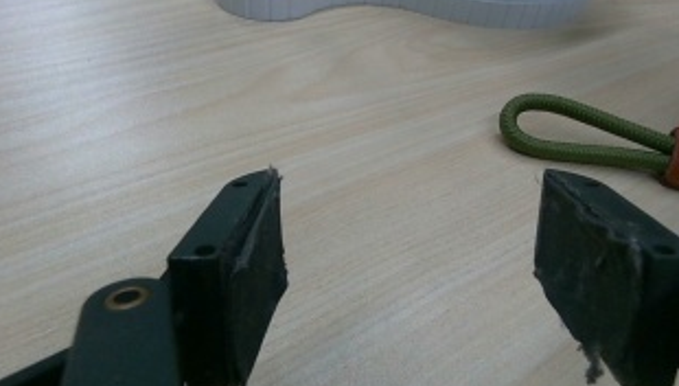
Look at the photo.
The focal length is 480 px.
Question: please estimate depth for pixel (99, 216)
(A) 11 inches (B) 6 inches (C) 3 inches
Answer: B

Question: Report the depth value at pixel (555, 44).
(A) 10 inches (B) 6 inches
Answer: A

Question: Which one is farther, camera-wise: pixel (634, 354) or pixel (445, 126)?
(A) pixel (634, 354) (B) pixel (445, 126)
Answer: B

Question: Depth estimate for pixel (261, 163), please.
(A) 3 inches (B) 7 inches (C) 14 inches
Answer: B

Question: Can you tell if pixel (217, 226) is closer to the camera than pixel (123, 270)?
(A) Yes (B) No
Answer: A

